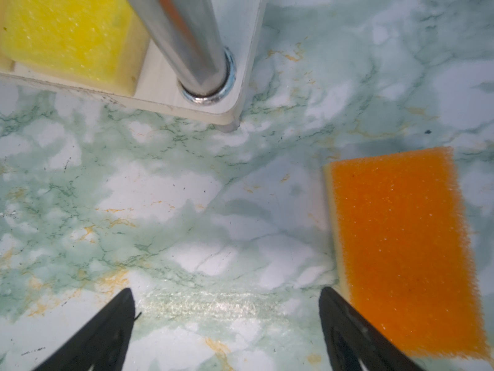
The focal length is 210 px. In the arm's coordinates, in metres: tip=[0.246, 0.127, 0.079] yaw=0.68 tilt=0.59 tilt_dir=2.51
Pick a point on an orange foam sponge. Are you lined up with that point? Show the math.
Orange foam sponge: at (406, 266)
Going straight down, the gripper lands at: (239, 258)
Error right in the image ≈ 0.103 m
Error up in the image ≈ 0.003 m
Image right, in the arm's axes = (cos(yaw), sin(yaw)) = (cos(0.68), sin(0.68)) = (0.778, 0.629)
Image up, in the arm's axes = (-sin(yaw), cos(yaw)) = (-0.629, 0.778)
Move = error right × image right + error up × image up = 0.103 × (0.778, 0.629) + 0.003 × (-0.629, 0.778) = (0.078, 0.067) m
Target = tip + move = (0.246, 0.127) + (0.078, 0.067) = (0.324, 0.194) m
Length of the move = √(0.078² + 0.067²) = 0.103 m
Lined up (within 0.02 m)? 0.103 ≥ 0.02, so no
